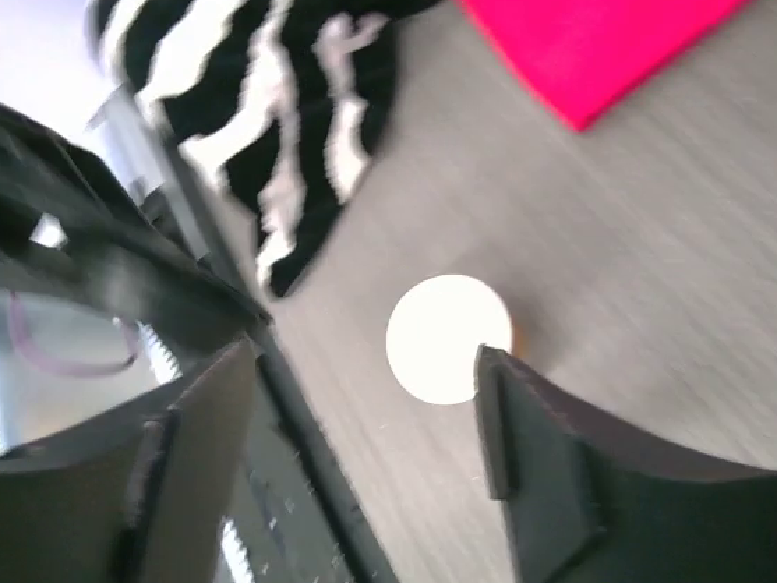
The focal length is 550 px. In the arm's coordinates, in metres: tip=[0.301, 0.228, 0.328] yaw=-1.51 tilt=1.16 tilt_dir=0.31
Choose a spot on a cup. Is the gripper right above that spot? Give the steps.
Cup: pixel (445, 336)
Spot straight below the gripper: (573, 395)
Error right in the picture ≈ -0.066 m
Error up in the picture ≈ 0.038 m
Picture right, in the arm's axes = (cos(yaw), sin(yaw)) = (cos(-1.51), sin(-1.51)) = (0.061, -0.998)
Picture up, in the arm's axes = (-sin(yaw), cos(yaw)) = (0.998, 0.061)
Move = error right · picture right + error up · picture up = -0.066 · (0.061, -0.998) + 0.038 · (0.998, 0.061) = (0.034, 0.068) m
Target = tip + move = (0.301, 0.228) + (0.034, 0.068) = (0.335, 0.296) m
Distance to move = √(0.034² + 0.068²) = 0.076 m
Lined up (within 0.02 m)? 0.076 ≥ 0.02, so no
